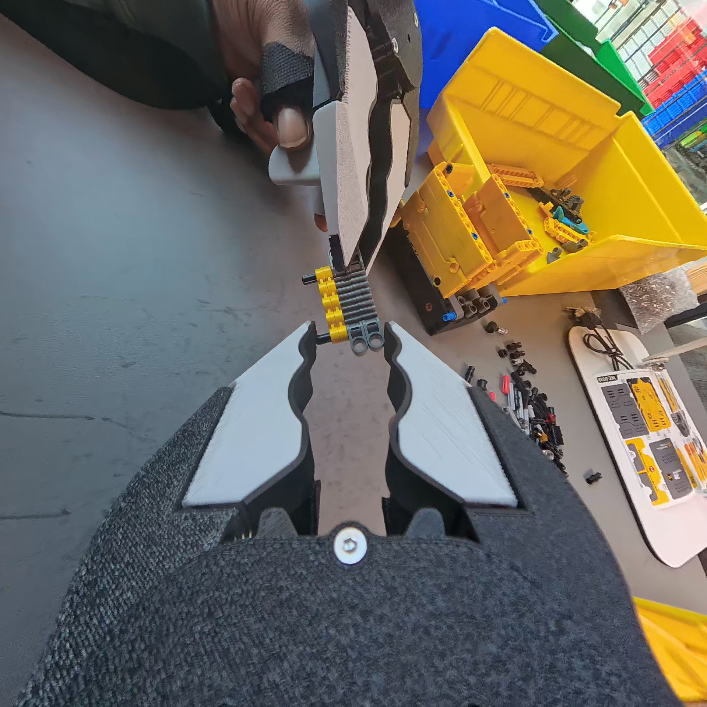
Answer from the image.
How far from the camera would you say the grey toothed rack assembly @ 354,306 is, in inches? 6 inches
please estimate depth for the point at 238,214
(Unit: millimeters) 200 millimeters
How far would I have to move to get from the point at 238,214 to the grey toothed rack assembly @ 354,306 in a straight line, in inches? 5 inches
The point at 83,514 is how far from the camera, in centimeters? 12 centimeters
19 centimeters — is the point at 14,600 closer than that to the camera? Yes
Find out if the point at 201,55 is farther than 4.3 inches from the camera Yes
